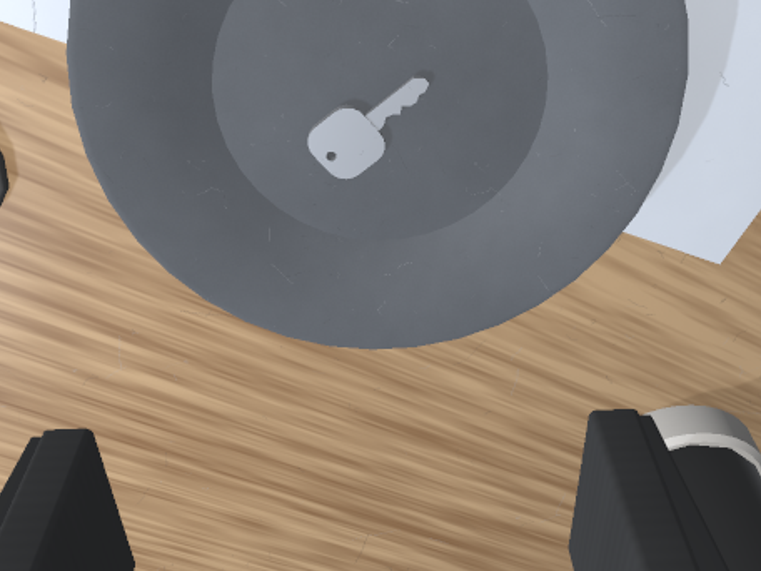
distance from fingertips to the point at <276, 244>: 24.0 centimeters.
distance from fingertips to the point at <401, 226>: 24.1 centimeters.
distance from fingertips to the key at <359, 131>: 22.4 centimeters.
distance from fingertips to the plate at <458, 166>: 23.5 centimeters.
